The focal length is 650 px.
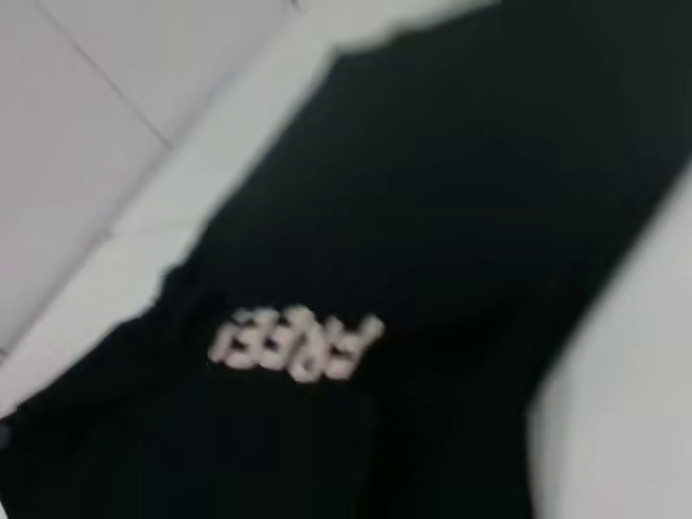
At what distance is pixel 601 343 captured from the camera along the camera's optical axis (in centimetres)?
34.0

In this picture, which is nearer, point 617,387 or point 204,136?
point 617,387

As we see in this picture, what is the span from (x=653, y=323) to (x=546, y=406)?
6.7cm

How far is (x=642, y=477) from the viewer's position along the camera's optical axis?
0.279m

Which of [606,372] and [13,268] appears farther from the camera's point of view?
[13,268]

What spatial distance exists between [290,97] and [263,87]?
0.146m

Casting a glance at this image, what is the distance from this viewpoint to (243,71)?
44.87 inches

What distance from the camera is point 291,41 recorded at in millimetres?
1218

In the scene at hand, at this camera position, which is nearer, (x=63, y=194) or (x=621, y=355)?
(x=621, y=355)

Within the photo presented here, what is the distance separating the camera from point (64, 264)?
3.005 ft

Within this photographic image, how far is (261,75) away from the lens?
1168mm

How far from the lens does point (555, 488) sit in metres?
0.297

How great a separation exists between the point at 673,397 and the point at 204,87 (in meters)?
0.942

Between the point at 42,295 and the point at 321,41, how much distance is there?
0.616 m

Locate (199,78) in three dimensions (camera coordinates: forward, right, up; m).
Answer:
(1.075, -0.250, 0.298)

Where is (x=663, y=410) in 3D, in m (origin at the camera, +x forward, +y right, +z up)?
(0.295, 0.138, -0.067)

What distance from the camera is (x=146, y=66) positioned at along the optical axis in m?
1.006
